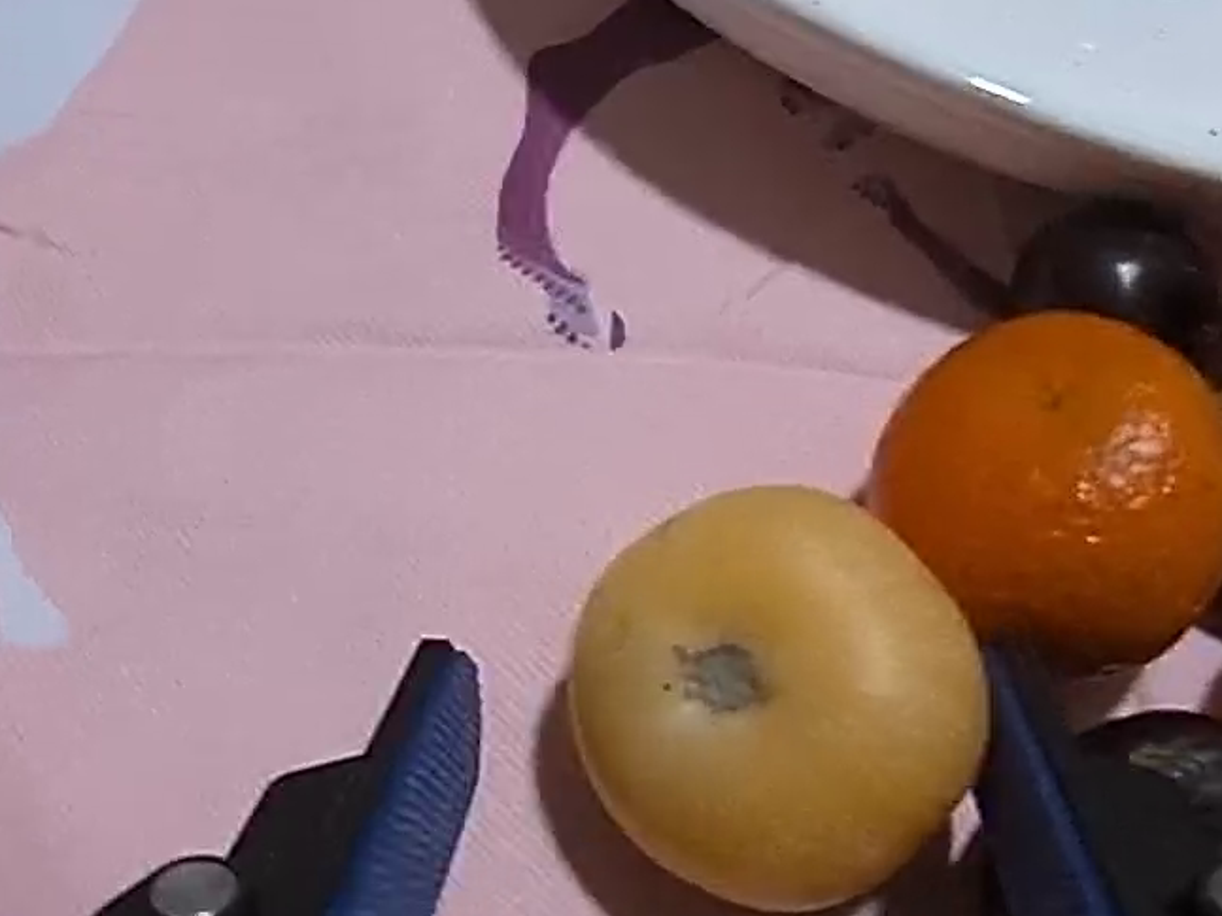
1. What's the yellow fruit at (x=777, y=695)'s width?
0.039 m.
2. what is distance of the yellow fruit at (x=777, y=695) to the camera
0.103 m.
